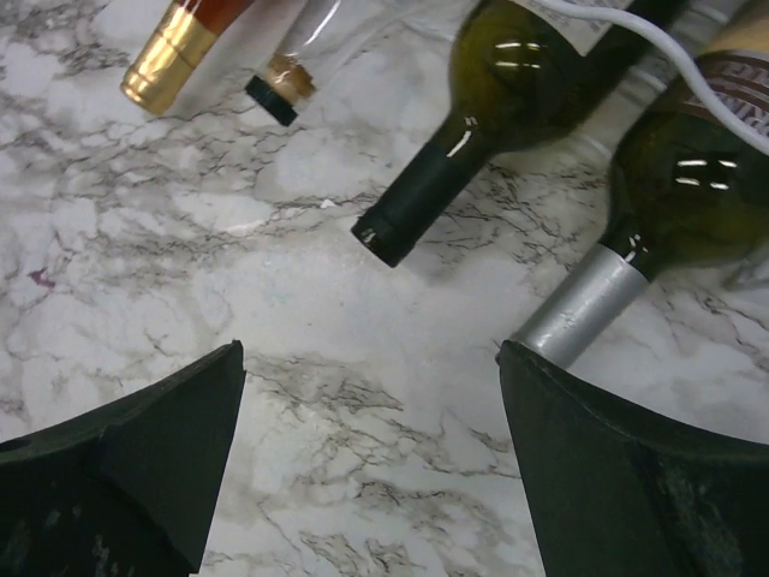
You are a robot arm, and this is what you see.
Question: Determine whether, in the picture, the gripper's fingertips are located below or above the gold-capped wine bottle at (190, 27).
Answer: In the picture, the gripper's fingertips are below the gold-capped wine bottle at (190, 27).

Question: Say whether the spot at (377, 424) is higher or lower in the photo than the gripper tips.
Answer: In the photo, the spot at (377, 424) appears lower than the gripper tips.

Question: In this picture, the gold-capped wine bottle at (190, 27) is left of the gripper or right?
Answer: Left, I think.

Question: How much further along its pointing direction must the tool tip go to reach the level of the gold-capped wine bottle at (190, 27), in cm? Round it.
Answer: 21 centimetres from the fingertips.

